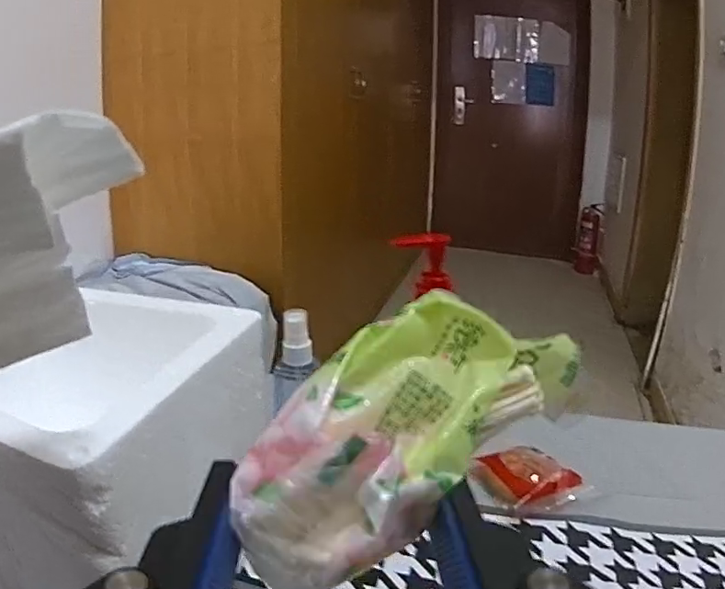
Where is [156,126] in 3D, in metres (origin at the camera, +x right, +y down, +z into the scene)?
(-0.585, -0.492, 1.498)

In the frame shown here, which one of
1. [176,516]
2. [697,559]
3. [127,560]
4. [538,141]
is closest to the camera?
[127,560]

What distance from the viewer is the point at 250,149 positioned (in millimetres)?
1449

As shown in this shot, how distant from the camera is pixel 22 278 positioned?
15.1cm

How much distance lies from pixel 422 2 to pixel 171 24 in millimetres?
2170

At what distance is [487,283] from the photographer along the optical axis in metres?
3.261

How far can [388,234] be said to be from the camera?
2.803 metres

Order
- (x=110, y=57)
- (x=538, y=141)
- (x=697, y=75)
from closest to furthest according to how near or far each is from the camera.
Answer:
(x=110, y=57) < (x=697, y=75) < (x=538, y=141)

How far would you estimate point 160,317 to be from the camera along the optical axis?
0.345 metres

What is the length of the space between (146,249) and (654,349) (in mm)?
1881

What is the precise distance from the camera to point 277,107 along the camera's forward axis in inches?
54.84

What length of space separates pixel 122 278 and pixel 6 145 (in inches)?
59.97

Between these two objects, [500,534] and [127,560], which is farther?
[127,560]

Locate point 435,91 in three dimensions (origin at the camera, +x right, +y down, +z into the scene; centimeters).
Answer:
(50.2, -139.0, 366.3)

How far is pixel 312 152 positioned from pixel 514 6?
2.522 m

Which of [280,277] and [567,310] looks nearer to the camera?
[280,277]

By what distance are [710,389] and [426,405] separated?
5.484 feet

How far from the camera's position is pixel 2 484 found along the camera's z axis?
205 millimetres

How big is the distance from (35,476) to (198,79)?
143.1cm

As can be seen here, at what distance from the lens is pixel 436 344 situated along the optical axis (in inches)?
4.81

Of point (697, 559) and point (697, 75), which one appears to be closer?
point (697, 559)

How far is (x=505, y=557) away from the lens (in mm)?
85

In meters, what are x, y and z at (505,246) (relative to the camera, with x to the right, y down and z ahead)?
(1.007, -0.341, 3.872)
